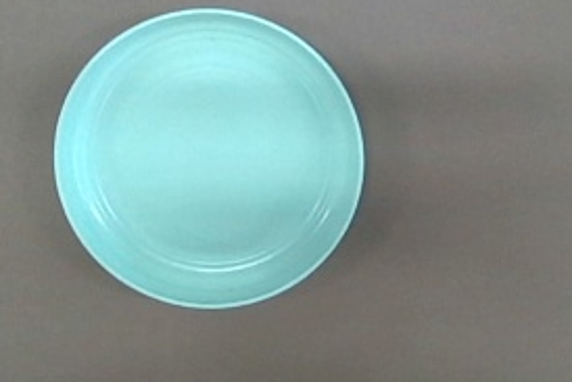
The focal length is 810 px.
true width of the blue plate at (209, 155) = 19.7 centimeters
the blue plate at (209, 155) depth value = 53.9 centimeters
